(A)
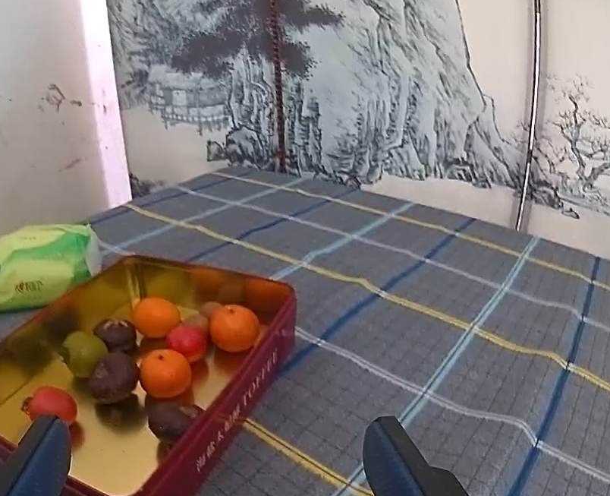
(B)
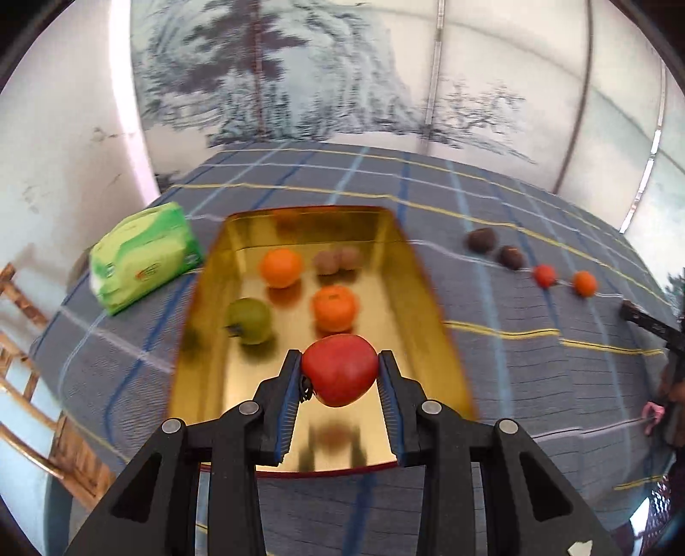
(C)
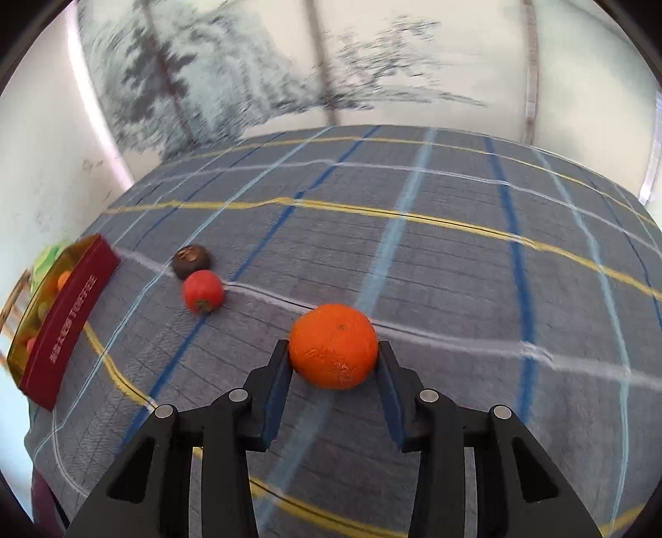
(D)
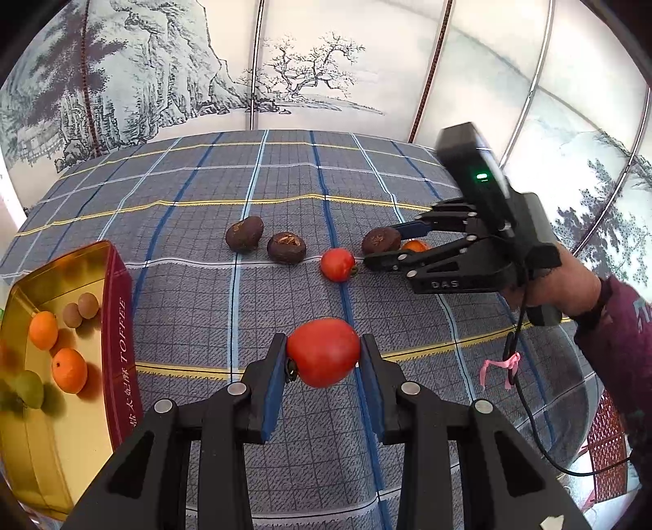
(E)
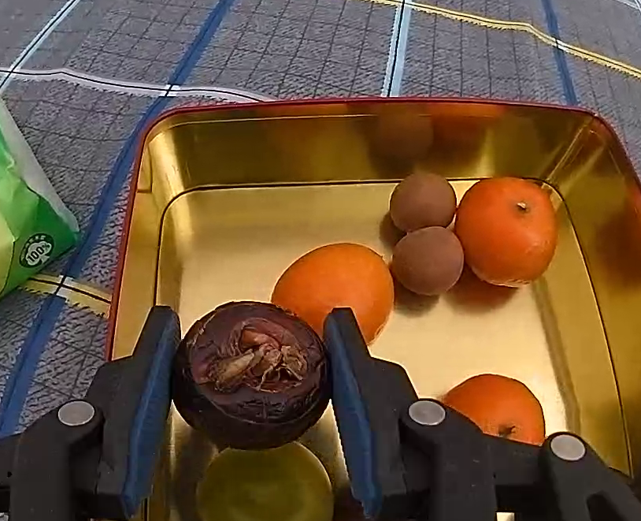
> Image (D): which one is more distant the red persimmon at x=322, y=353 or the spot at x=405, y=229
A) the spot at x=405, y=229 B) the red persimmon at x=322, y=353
A
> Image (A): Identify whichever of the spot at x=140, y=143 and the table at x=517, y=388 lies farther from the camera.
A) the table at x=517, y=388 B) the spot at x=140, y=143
B
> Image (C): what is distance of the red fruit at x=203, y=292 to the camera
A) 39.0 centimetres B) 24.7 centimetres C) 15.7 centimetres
C
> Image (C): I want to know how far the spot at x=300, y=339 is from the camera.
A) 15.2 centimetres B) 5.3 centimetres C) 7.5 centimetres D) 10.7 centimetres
D
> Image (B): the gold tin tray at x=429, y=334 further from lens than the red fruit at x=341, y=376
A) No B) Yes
B
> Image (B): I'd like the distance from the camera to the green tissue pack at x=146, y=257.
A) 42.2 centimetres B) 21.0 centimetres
B
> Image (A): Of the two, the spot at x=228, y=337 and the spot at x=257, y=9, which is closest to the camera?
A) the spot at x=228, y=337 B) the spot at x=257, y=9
A
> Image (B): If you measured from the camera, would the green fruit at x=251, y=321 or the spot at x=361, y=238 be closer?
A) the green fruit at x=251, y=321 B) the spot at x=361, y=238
A
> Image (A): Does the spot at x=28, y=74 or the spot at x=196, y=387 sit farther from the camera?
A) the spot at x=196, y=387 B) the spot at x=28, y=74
B
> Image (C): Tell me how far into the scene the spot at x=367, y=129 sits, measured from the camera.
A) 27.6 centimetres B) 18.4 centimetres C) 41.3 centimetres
C
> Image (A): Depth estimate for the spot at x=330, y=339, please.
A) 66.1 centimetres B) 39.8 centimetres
B
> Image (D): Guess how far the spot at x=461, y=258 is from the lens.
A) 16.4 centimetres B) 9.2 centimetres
A
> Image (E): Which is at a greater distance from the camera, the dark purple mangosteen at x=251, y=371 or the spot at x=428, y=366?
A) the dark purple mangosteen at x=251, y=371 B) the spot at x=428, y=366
B
